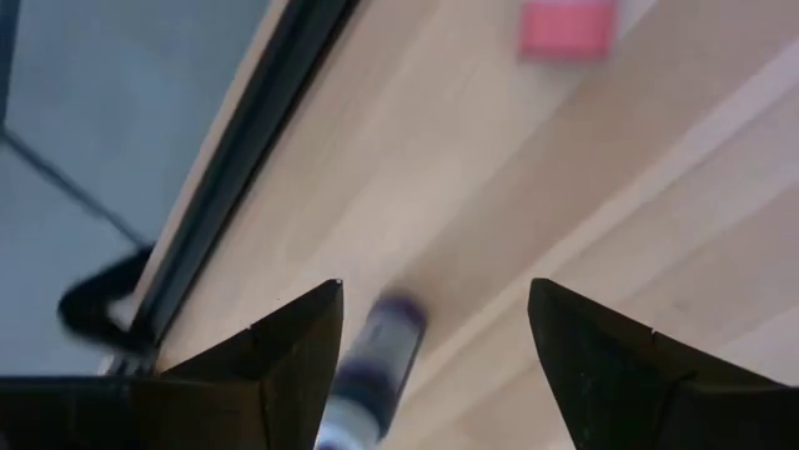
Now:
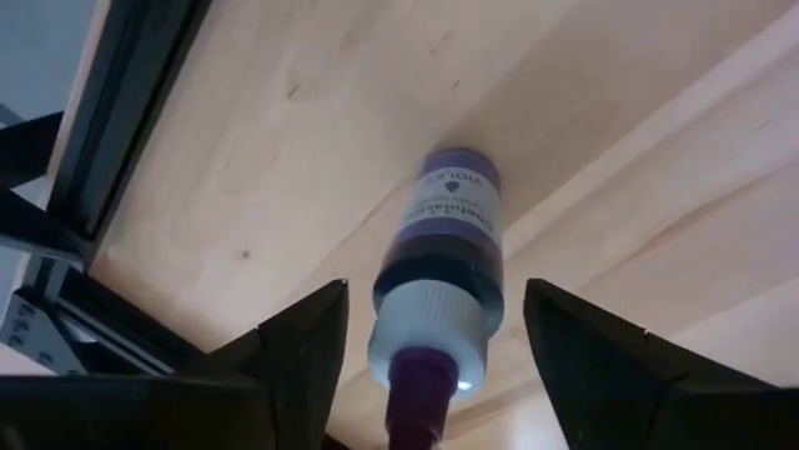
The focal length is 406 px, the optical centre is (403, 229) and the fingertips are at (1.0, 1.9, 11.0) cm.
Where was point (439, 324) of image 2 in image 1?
[346, 436]
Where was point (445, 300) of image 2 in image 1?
[351, 423]
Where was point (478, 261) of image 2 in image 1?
[378, 397]
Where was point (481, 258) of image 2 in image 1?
[379, 394]
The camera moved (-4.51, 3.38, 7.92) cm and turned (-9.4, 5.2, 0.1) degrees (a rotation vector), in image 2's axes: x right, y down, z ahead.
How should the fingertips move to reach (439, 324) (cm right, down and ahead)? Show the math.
In image 1: (346, 436)
Lens distortion: small
With the camera's turn undone = (346, 436) rotated by (9.4, -5.2, -0.1) degrees = (313, 361)
Parallax in x = 313 - 439 = -126 px
Pixels from centre = 313 - 403 = -90 px
Depth = (focal length * move right - pixels from centre * move ahead) / parallax = (406 * (-4.51) - (-90) * 7.92) / (-126) = (-1831.06 - (-712.8)) / (-126) = -1118.26 / (-126) = 8.9 cm
Right of the camera = (x - centre x) * depth / focal length = (439 - 403) * 8.9 / 406 = 0.8 cm
Down from the camera = (y - centre y) * depth / focal length = (324 - 229) * 8.9 / 406 = 2.1 cm
Offset = (right, down, depth) - fingertips = (0.8, 2.1, 8.9) - (1.0, 1.9, 11.0) = (-0.2, 0.2, -2.1) cm
Is that point where the fingertips would close? yes
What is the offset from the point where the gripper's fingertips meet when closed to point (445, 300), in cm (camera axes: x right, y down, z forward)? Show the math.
In image 1: (351, 423)
Lens distortion: small
With the camera's turn undone = (351, 423) rotated by (9.4, -5.2, -0.1) degrees = (318, 349)
Parallax in x = 318 - 445 = -127 px
Pixels from centre = 318 - 403 = -85 px
Depth = (focal length * move right - pixels from centre * move ahead) / parallax = (406 * (-4.51) - (-85) * 7.92) / (-127) = (-1831.06 - (-673.2)) / (-127) = -1157.86 / (-127) = 9.1 cm
Right of the camera = (x - centre x) * depth / focal length = (445 - 403) * 9.1 / 406 = 0.9 cm
Down from the camera = (y - centre y) * depth / focal length = (300 - 229) * 9.1 / 406 = 1.6 cm
Offset = (right, down, depth) - fingertips = (0.9, 1.6, 9.1) - (1.0, 1.9, 11.0) = (-0.1, -0.3, -1.9) cm
Is that point where the fingertips would close? yes
